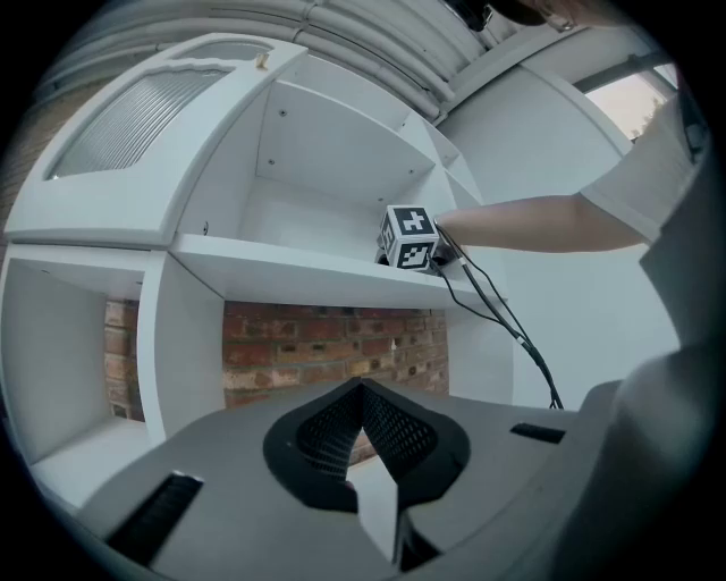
Query: Which of the spot at pixel (395,287) and the spot at pixel (401,150) is at the front, depth-wise?
Result: spot at pixel (395,287)
Query: What's the distance to the spot at pixel (405,157) from the camera position? Answer in cm. Round it. Just the number.
Result: 33
Query: Need the farther of the spot at pixel (396,296) and the spot at pixel (380,283) from the camera.
Result: spot at pixel (396,296)
